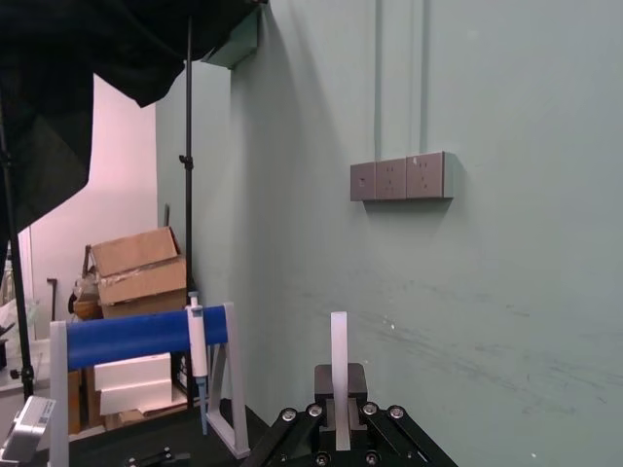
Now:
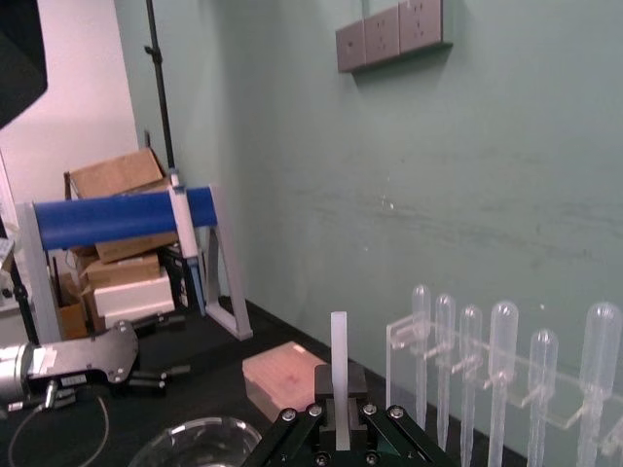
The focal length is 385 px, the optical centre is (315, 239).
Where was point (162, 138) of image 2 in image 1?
[181, 215]
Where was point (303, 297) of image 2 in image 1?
[301, 396]
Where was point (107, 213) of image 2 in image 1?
[130, 332]
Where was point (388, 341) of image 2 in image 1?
out of view
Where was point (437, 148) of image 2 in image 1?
[436, 284]
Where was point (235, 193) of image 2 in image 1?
[244, 281]
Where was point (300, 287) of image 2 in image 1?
[299, 386]
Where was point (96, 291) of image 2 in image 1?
[96, 366]
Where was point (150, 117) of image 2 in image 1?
[172, 194]
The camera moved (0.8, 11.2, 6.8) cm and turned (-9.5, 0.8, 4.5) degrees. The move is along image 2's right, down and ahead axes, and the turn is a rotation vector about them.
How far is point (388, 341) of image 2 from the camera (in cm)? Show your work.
Same point in image 1: out of view, so can't triangulate
Depth ~ 30.1 cm
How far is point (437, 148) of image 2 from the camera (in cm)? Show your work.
Same point in image 1: (436, 284)
Lens distortion: small
Corrected for the turn = (436, 284) rotated by (9.5, -0.8, -4.5) degrees = (430, 211)
Disparity in y = 211 - 148 = 63 px
Pixels from centre = 211 - 239 = -28 px
Depth = (focal length * move down - pixels from centre * move ahead) / disparity = (385 * 11.2 - (-28) * 6.8) / 63 = (4312 - (-190.4)) / 63 = 4502.4 / 63 = 71.5 cm
